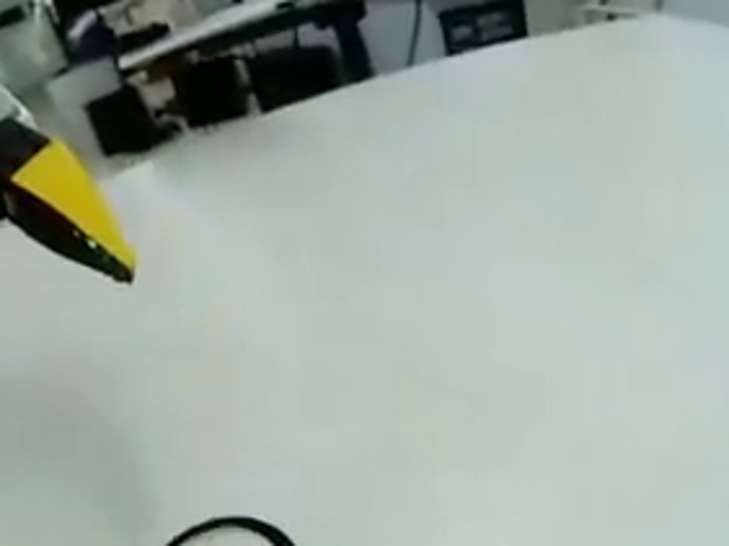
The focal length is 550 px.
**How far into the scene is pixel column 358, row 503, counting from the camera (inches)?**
6.0

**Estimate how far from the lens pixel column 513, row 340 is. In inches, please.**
8.1

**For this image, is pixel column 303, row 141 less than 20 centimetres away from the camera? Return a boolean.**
false

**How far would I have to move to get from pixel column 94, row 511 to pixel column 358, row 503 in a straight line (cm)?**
8.9

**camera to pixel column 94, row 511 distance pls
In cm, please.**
15.6

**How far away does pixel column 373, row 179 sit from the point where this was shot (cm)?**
34.9

